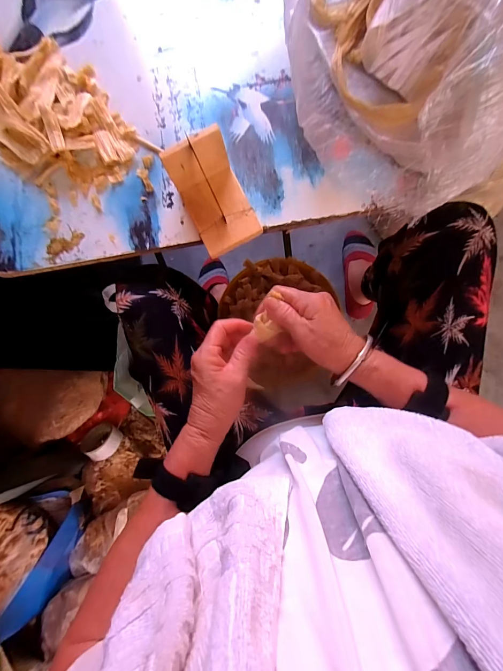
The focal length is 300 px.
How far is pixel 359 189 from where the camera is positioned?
367mm

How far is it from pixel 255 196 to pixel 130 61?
0.919 ft

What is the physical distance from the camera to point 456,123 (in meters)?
0.287

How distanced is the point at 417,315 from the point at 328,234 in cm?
53.4

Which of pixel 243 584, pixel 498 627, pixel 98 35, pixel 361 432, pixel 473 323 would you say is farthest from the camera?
pixel 98 35

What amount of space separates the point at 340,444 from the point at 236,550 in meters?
0.129

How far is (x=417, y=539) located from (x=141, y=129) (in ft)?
1.726

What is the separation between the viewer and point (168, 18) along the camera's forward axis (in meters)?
0.438

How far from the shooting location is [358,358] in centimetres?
30.5

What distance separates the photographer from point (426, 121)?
0.971ft

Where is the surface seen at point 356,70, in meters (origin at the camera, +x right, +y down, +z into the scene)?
(0.133, -0.336, 0.383)

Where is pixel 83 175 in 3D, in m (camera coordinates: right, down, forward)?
(-0.229, -0.218, 0.412)

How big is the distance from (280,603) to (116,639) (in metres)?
0.101

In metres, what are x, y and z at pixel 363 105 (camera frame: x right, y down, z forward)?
(0.136, -0.279, 0.366)

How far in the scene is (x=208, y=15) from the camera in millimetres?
434

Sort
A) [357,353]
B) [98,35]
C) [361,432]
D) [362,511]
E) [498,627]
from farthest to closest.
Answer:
[98,35] > [357,353] > [361,432] > [362,511] > [498,627]

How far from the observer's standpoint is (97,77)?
429 millimetres

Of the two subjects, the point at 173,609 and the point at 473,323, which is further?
the point at 473,323

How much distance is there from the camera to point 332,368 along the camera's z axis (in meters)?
0.315

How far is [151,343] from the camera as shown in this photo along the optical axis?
407 mm

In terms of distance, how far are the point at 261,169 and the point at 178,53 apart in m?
0.220

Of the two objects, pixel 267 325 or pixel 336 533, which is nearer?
pixel 336 533

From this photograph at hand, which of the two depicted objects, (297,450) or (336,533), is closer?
(336,533)
